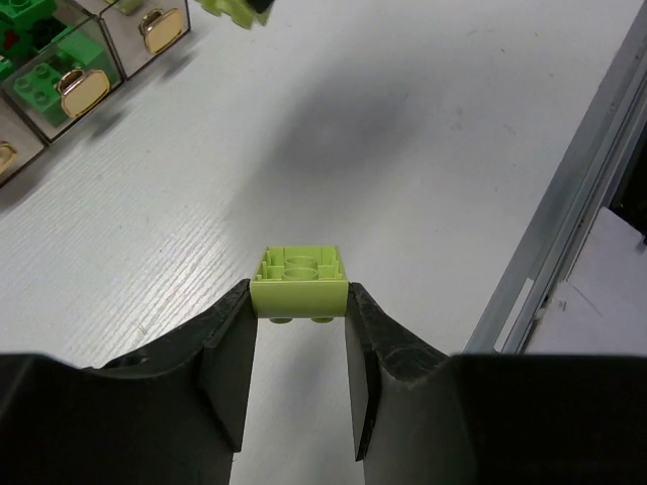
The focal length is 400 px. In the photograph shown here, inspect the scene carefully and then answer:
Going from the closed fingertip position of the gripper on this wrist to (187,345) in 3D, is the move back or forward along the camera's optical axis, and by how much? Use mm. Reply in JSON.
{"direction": "back", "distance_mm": 64}

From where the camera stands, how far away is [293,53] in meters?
0.36

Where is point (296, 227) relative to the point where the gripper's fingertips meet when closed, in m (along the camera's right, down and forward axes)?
(-0.010, -0.031, 0.164)

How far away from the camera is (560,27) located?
432 millimetres

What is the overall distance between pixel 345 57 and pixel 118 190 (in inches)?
9.23

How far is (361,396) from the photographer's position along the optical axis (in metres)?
0.09

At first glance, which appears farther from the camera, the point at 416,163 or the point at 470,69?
the point at 470,69

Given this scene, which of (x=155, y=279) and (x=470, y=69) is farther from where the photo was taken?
(x=470, y=69)

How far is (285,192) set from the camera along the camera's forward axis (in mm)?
321

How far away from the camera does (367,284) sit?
12.21 inches

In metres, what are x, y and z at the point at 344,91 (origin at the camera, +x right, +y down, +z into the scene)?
(0.026, -0.141, 0.360)

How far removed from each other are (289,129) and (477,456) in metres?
0.33

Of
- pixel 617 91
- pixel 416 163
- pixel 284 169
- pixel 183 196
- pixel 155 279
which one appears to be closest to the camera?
pixel 155 279

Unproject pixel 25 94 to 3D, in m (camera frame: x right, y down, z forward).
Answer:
(-0.188, -0.098, 0.254)

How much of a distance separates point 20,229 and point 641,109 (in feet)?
1.93

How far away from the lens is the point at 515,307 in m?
0.33

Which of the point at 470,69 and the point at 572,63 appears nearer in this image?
the point at 470,69

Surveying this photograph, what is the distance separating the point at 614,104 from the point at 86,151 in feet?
1.67

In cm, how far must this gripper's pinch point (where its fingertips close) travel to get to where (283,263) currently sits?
1.3

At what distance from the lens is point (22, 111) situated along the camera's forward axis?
259mm

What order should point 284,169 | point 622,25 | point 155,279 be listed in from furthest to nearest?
1. point 622,25
2. point 284,169
3. point 155,279

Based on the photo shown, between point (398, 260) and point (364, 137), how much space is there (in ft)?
0.37

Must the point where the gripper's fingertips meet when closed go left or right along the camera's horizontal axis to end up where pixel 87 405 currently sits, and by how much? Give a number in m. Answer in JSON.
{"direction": "left", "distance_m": 0.020}

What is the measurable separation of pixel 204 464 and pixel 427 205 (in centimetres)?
29.6

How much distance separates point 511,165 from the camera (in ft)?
1.20

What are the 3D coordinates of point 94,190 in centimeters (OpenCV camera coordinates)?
(-16.6, -4.2, 29.6)

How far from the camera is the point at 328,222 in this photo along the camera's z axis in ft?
1.05
